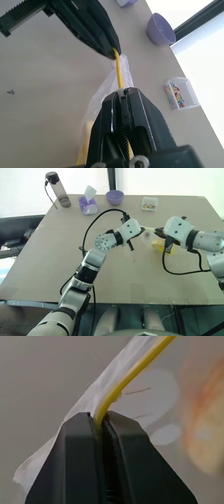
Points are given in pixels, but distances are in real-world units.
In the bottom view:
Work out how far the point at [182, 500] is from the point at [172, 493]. approximately 0.1 in
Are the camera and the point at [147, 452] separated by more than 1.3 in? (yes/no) yes
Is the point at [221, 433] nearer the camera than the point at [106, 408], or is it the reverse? the point at [106, 408]
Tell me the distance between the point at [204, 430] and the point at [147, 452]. approximately 5.3 in
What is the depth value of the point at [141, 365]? approximately 4.1 in
